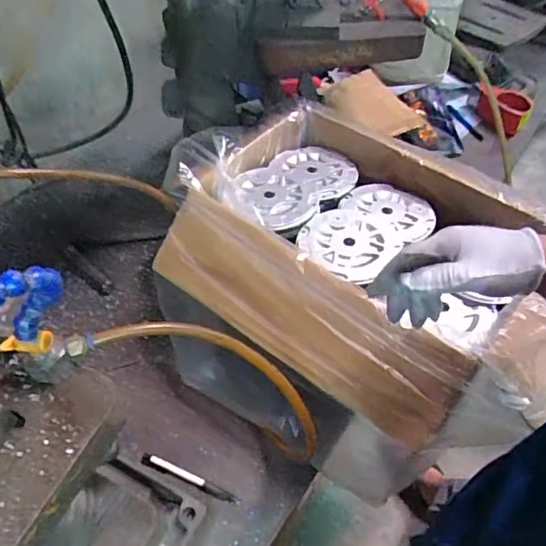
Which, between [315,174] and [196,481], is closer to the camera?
[196,481]

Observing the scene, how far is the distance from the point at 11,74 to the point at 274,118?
0.742 metres

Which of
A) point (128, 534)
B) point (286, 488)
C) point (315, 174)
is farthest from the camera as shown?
point (315, 174)

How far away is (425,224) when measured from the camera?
2.335ft

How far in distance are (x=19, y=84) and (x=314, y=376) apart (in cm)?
104.6

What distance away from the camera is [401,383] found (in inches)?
22.10

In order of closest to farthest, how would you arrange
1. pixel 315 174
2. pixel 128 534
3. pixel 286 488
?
1. pixel 128 534
2. pixel 286 488
3. pixel 315 174

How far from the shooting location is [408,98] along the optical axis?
3.510ft

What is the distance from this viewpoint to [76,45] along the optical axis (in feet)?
3.843

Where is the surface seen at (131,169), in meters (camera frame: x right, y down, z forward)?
(-0.286, -0.211, 1.088)

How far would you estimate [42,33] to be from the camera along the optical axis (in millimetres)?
1147

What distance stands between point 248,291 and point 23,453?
0.320 meters

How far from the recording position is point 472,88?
1.132 m

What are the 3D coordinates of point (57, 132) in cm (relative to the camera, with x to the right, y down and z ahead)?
(-53.4, -34.8, 134.6)

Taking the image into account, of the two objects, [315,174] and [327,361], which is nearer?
[327,361]

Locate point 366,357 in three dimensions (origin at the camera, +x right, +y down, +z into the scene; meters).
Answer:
(0.107, 0.096, 0.579)

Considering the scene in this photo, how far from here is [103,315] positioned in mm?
863

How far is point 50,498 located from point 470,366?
1.328 ft

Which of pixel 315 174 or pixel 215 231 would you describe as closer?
pixel 215 231

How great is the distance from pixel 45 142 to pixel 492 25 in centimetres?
119.9

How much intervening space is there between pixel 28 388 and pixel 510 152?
3.385ft

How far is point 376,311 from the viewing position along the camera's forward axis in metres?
0.578

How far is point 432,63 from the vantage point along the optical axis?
3.637ft
